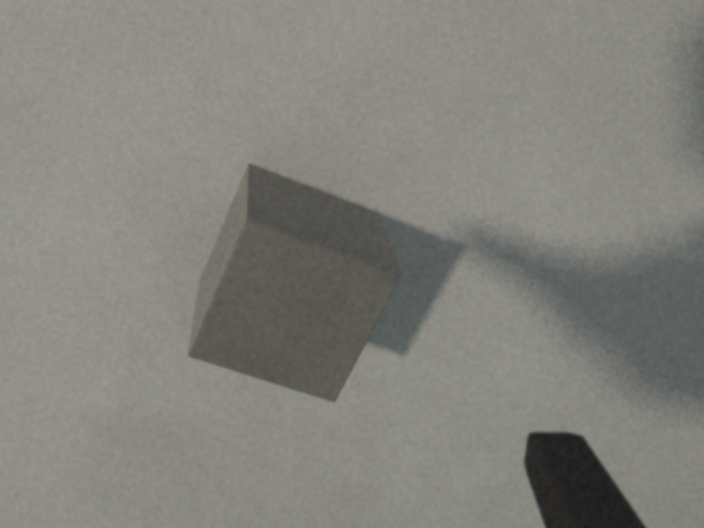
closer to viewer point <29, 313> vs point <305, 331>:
point <305, 331>
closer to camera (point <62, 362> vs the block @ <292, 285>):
the block @ <292, 285>
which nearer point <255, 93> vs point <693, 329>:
point <255, 93>
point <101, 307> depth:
261 mm
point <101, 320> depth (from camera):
263 mm
